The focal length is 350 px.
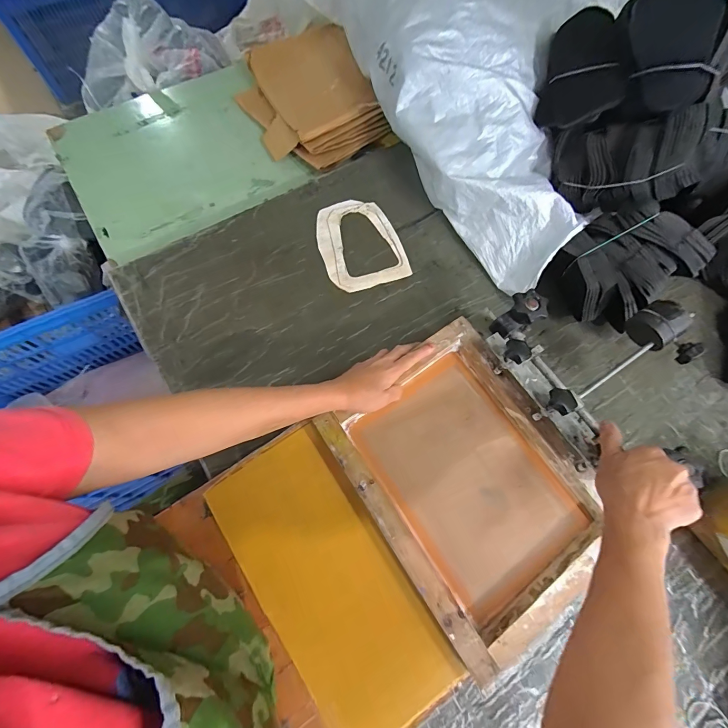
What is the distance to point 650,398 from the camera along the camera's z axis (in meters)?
0.582

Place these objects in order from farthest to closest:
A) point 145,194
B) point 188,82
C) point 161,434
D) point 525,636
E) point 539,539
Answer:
point 188,82 → point 145,194 → point 539,539 → point 525,636 → point 161,434

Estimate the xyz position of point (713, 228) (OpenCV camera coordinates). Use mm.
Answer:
(607, -236, 604)

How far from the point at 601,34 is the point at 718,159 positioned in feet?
0.975

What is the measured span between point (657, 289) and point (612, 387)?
166 mm

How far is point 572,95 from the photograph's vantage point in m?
0.591

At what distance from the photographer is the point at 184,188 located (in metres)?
0.741

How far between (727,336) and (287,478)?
773 millimetres

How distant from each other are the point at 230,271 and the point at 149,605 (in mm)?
517

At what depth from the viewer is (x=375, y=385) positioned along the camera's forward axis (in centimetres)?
44.8

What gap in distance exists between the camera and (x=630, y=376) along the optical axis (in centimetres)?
60.0

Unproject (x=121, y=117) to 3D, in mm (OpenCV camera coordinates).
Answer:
(-565, -576, 811)

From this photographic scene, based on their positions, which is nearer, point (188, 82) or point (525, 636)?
point (525, 636)

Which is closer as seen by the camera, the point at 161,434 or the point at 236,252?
the point at 161,434

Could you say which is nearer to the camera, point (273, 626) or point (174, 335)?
point (273, 626)

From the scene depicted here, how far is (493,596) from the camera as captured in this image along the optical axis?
1.401ft

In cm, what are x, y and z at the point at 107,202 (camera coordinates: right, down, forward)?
(-54.3, -34.1, 73.5)

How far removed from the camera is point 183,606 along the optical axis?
23.6 centimetres

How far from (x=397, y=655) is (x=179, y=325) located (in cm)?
55.1

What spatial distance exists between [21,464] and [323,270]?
496mm

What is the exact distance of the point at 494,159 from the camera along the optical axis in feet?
2.014

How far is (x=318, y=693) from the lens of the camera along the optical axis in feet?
1.275

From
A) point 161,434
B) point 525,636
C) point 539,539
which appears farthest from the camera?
point 539,539
